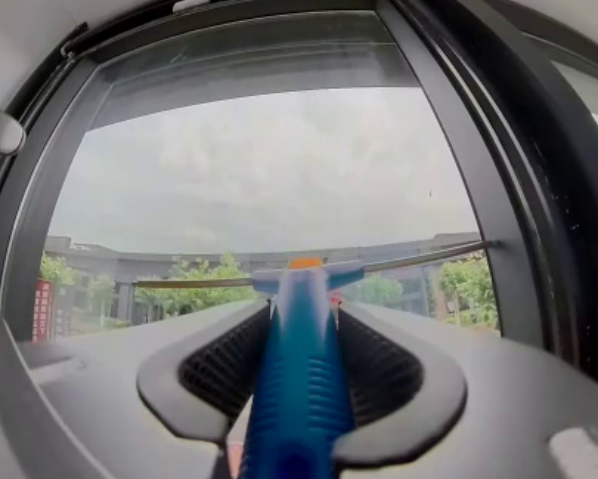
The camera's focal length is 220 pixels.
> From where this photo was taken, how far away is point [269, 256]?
I'd estimate 0.286m.
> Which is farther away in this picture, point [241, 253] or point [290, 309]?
That would be point [241, 253].
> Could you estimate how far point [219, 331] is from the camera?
About 0.075m from the camera.
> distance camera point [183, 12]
Its depth is about 0.271m.
